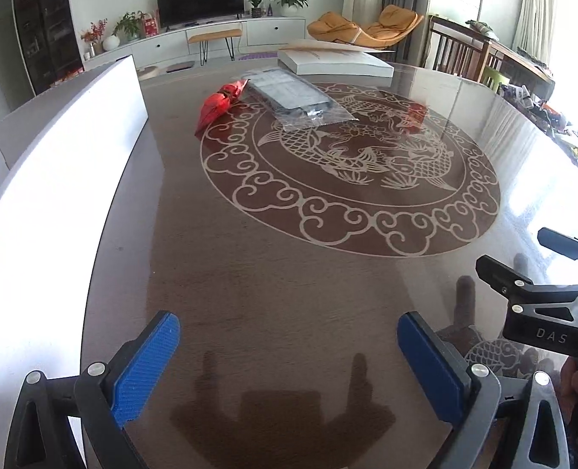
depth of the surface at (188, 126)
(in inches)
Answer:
11 inches
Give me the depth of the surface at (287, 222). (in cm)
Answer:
19 centimeters
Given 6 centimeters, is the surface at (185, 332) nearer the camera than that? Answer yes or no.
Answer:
no
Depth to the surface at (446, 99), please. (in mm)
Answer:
400 millimeters
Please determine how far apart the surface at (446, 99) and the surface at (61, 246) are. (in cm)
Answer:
60 centimeters
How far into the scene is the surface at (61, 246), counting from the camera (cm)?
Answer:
12 centimeters
